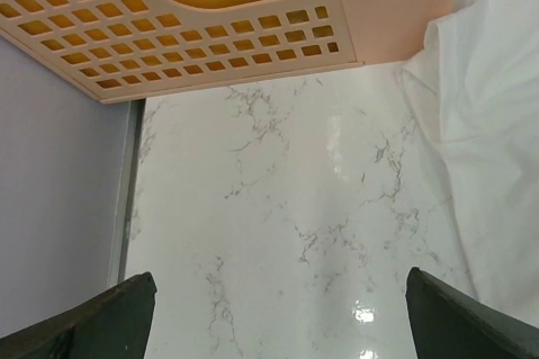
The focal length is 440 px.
<question>Looking at a transparency of this image from its reverse side, is the fabric seen at (x=520, y=84) to the right or left?</question>
<answer>left</answer>
<question>Which side edge of the frame is the fabric seen at (x=520, y=84) closest to: right or left?</question>
<answer>right</answer>
<question>From the point of view of a person staring straight into this camera, is the peach file rack seen at (x=82, y=16) toward their right or left?</question>
<answer>right</answer>
